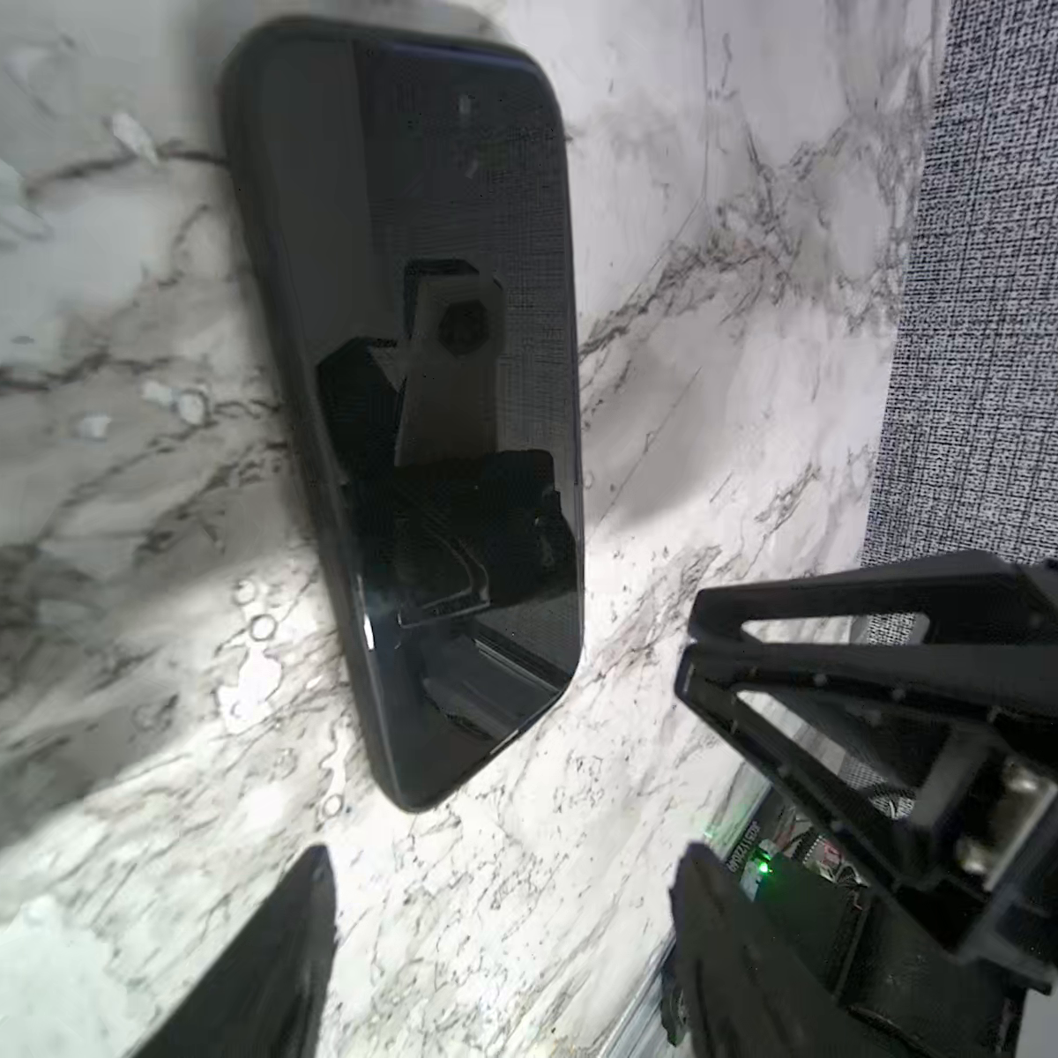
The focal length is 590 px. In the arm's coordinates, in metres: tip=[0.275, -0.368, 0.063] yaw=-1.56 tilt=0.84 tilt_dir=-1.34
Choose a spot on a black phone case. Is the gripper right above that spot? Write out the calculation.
Black phone case: at (246, 53)
Spot straight below the gripper: (311, 740)
Offset right in the picture ≈ -0.005 m
Offset up in the picture ≈ 0.114 m
Picture right, in the arm's axes = (cos(yaw), sin(yaw)) = (cos(-1.56), sin(-1.56)) = (0.011, -1.000)
Picture up, in the arm's axes = (-sin(yaw), cos(yaw)) = (1.000, 0.011)
Move = offset right * picture right + offset up * picture up = -0.005 * (0.011, -1.000) + 0.114 * (1.000, 0.011) = (0.114, 0.006) m
Target = tip + move = (0.275, -0.368) + (0.114, 0.006) = (0.389, -0.362) m
Length of the move = sqrt(0.114^2 + 0.006^2) = 0.114 m
Lined up (within 0.02 m)? 0.114 >= 0.02, so no
